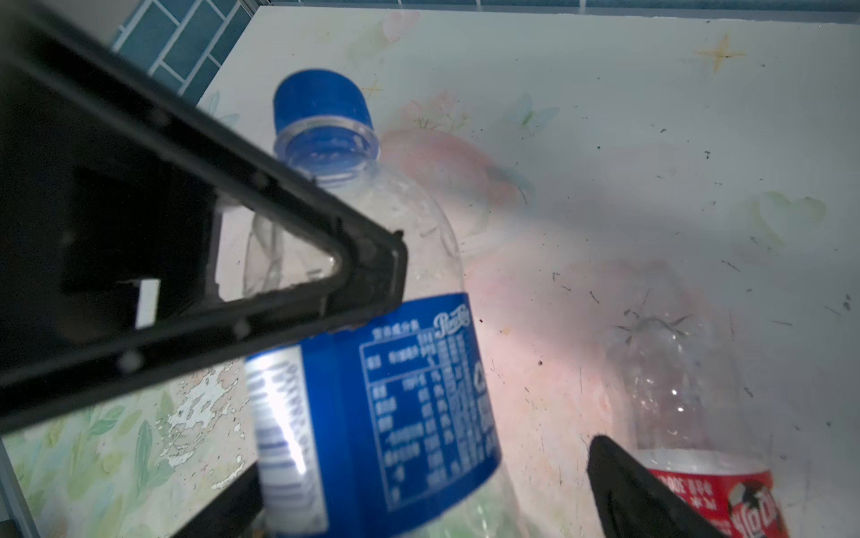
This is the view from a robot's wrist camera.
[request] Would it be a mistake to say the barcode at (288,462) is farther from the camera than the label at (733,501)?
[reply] yes
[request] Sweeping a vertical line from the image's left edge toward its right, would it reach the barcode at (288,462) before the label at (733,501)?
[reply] yes
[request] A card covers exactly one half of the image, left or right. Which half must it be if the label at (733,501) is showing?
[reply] left
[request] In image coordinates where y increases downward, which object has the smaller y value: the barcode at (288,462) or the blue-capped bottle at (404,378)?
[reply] the blue-capped bottle
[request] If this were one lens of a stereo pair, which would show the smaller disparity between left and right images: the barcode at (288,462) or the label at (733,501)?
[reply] the label
